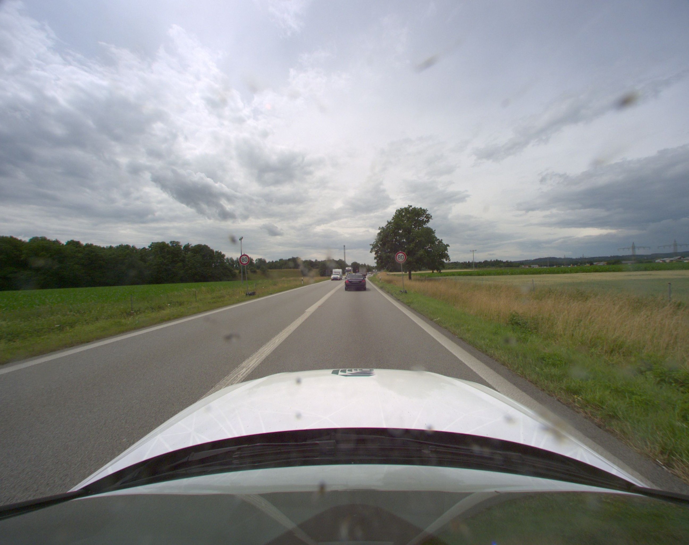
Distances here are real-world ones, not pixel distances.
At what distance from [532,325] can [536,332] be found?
209mm

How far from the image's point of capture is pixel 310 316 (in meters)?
9.17

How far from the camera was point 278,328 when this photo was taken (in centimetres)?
727

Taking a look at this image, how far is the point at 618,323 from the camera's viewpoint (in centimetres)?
558

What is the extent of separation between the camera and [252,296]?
56.7ft

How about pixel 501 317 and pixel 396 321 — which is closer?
pixel 396 321

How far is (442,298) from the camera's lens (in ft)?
58.6

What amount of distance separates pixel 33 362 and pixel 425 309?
1009 cm

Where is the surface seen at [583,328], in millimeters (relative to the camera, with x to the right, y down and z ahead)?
(5449, 1308, 5988)

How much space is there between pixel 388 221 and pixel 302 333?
34050mm

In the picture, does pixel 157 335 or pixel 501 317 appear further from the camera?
pixel 501 317

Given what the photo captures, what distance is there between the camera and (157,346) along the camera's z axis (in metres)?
5.62

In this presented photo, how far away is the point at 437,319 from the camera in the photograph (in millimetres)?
7723

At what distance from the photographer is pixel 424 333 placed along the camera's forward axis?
629cm

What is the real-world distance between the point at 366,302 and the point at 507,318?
6.53 meters

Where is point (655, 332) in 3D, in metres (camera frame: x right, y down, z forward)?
(6.12, 1.21, 5.15)

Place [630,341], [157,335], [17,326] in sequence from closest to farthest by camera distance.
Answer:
[630,341]
[157,335]
[17,326]

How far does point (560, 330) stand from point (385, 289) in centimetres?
1576

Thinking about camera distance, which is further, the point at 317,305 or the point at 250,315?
the point at 317,305

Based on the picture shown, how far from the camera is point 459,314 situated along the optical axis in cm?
867

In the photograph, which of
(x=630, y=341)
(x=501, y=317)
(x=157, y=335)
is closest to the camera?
(x=630, y=341)

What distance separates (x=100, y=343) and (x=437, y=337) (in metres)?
7.76

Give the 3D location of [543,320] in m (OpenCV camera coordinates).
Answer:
(5.20, 1.31, 6.91)
